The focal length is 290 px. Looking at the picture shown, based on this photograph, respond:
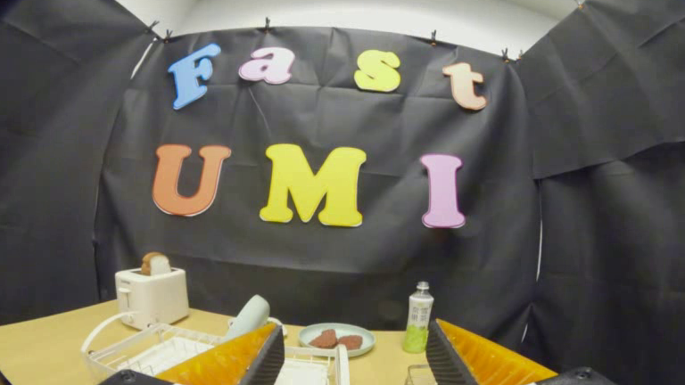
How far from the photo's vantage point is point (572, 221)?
2.509ft

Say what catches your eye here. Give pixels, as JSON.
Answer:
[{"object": "pale plate", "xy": [249, 316]}]

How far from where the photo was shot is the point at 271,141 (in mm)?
1018

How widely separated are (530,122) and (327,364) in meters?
1.310

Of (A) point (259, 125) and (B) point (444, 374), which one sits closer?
(B) point (444, 374)

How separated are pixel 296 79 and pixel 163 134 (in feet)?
1.970

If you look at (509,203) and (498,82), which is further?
(498,82)

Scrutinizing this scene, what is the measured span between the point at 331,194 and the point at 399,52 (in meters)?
0.830

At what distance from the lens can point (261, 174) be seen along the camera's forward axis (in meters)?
0.994

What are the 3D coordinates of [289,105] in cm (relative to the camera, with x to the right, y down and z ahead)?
(-20.6, -38.6, 105.2)

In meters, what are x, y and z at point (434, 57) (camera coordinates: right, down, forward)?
(0.425, -0.750, 1.177)

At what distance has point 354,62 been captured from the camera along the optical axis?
1122 mm

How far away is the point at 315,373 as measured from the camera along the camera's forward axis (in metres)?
0.460

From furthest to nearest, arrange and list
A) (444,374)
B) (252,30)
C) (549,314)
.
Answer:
(252,30), (549,314), (444,374)

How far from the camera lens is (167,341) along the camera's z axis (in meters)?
0.474

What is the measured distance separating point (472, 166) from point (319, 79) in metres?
0.721

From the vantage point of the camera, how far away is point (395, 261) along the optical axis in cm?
94.6

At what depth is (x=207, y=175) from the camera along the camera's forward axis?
0.975 metres
